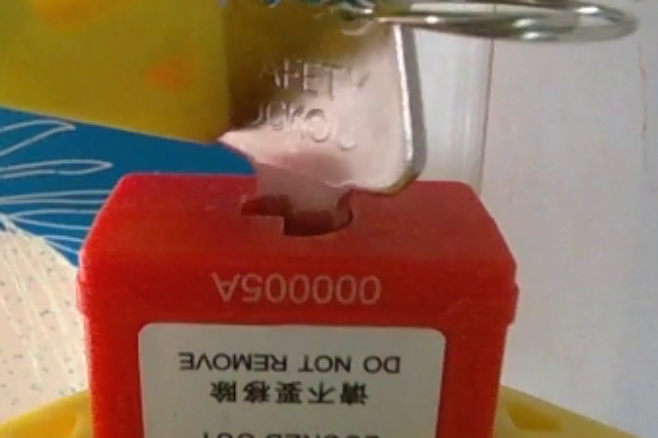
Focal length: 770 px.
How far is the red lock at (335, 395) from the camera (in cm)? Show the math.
Real size ≈ 3.6 cm
Edge pixels: (94, 395), (497, 395)
Apparent size = 497 - 94 = 403 px
Depth = focal length × real size / apparent size = 770 × 3.6 / 403 = 6.9 cm
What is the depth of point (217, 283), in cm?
6.6
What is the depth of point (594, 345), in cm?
36.5
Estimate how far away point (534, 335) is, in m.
0.44
